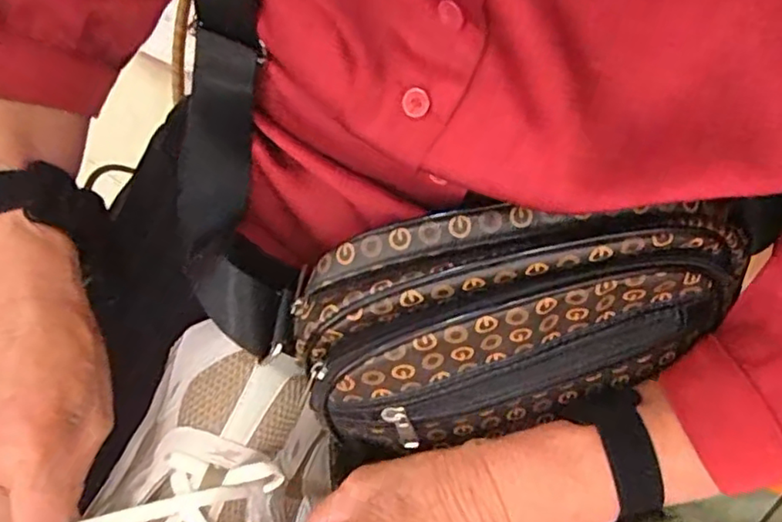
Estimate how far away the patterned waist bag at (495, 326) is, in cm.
28.9
